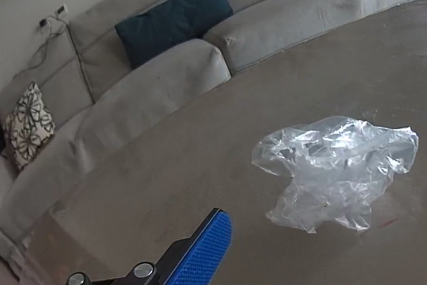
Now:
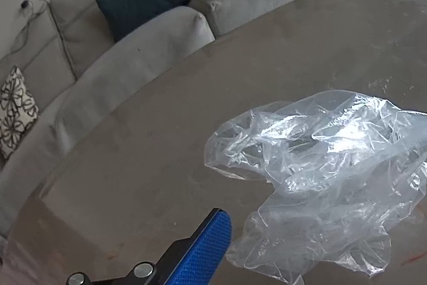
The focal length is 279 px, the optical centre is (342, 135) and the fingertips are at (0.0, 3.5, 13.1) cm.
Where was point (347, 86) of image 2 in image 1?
[345, 114]
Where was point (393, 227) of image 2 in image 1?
[373, 201]
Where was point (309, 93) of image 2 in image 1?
[319, 118]
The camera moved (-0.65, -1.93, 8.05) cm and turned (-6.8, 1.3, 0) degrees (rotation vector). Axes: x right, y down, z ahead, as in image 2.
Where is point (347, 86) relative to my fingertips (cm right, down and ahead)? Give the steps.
In image 1: (345, 114)
Lens distortion: small
Without the rotation = (345, 114) rotated by (6.8, -1.3, 0) degrees = (339, 80)
Shift in x = 339 - 347 = -8 px, too small to triangulate
Estimated depth ≈ 23.6 cm
Right of the camera = (x - centre x) * depth / focal length = (347 - 342) * 23.6 / 279 = 0.4 cm
Down from the camera = (y - centre y) * depth / focal length = (86 - 135) * 23.6 / 279 = -4.1 cm
From the fingertips = (right, down, depth) - fingertips = (0.4, -4.1, 23.6) - (0.0, 3.5, 13.1) = (0.4, -7.6, 10.5) cm
If I closed now, would that point be between the fingertips? no
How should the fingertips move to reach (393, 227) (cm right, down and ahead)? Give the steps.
In image 1: (373, 201)
Lens distortion: small
Without the rotation = (373, 201) rotated by (6.8, -1.3, 0) degrees = (366, 167)
Shift in y = 167 - 227 = -60 px
Pixels from centre = 167 - 135 = 32 px
Depth = (focal length * move down - pixels from centre * move ahead) / shift = (279 * (-1.93) - 32 * 8.05) / (-60) = (-538.47 - 257.6) / (-60) = -796.07 / (-60) = 13.3 cm
Right of the camera ≈ 2.6 cm
Down from the camera ≈ 4.6 cm
From the fingertips = (right, down, depth) - fingertips = (2.6, 4.6, 13.3) - (0.0, 3.5, 13.1) = (2.6, 1.1, 0.2) cm
If I closed now, would that point be between the fingertips? maybe
